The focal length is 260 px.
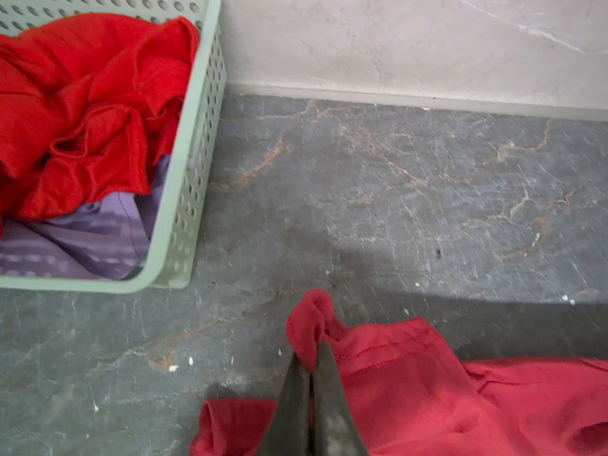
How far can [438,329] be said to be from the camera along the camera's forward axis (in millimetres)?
232

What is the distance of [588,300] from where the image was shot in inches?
9.63

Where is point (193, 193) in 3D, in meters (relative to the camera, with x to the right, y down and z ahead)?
(-0.096, -0.028, 0.226)

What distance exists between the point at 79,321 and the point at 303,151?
0.819 feet

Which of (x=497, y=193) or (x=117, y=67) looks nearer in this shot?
(x=117, y=67)

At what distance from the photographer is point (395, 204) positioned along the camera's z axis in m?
0.268

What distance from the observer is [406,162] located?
283 millimetres

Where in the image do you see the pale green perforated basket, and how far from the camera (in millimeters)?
(181,178), 174 millimeters

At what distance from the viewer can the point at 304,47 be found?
292mm

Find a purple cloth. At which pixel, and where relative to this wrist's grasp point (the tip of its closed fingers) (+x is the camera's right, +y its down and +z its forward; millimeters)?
[78,236], offset (-193, -41, 127)

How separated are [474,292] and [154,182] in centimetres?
32.0

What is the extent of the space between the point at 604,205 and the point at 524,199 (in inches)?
3.79

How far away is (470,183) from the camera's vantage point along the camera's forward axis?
279 mm

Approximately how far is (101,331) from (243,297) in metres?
0.117

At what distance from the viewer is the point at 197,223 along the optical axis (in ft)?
0.785

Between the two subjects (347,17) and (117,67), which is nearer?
(117,67)

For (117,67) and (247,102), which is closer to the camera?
(117,67)

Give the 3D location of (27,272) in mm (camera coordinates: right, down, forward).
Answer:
(-221, 33, 213)

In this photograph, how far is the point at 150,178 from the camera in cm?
24.4
